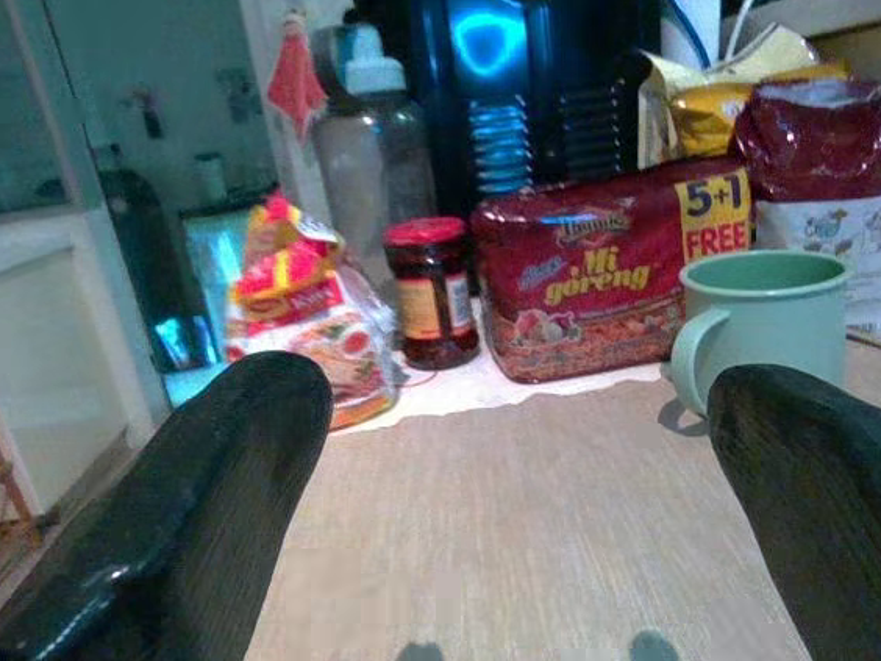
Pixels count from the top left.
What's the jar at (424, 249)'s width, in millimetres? 52 millimetres
